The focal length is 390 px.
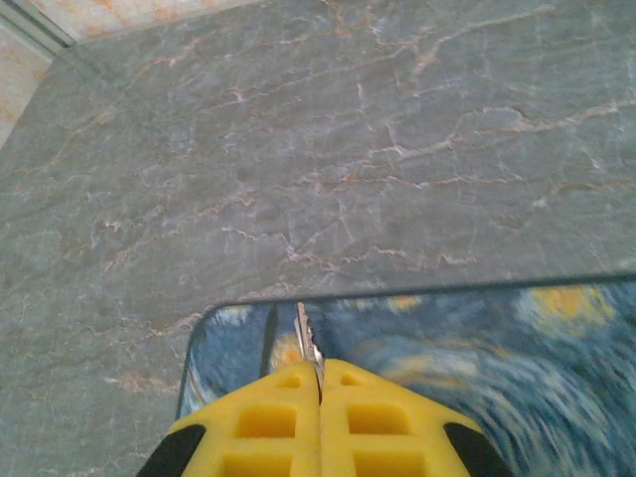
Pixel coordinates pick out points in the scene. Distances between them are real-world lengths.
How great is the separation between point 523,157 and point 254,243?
14.8 centimetres

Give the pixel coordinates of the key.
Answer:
(306, 341)

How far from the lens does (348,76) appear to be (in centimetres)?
24.8

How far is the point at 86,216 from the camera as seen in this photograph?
326 mm

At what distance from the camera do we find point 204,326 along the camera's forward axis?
0.22 metres

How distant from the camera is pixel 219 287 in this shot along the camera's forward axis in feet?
0.75

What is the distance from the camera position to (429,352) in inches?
6.45

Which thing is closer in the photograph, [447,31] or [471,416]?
[471,416]

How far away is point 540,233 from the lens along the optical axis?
16.2cm

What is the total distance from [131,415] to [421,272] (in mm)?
185

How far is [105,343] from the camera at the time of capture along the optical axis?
10.10 inches

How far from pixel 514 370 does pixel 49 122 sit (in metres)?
0.51

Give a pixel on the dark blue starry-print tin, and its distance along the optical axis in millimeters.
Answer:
[477, 369], 154 millimeters

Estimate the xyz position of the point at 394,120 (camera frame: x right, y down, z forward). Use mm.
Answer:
(40, -64, 218)

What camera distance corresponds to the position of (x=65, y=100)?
1.440 feet

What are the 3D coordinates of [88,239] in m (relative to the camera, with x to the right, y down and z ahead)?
(-0.188, 0.004, 0.311)

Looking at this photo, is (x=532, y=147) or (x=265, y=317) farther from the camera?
(x=265, y=317)

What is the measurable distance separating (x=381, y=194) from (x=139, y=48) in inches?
13.53

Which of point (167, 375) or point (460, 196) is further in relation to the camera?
point (167, 375)
